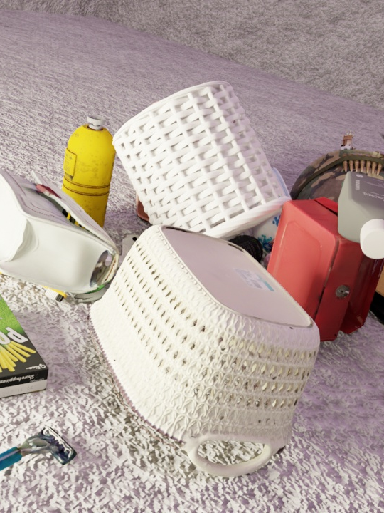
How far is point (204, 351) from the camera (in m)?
0.58
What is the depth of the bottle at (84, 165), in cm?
96.0
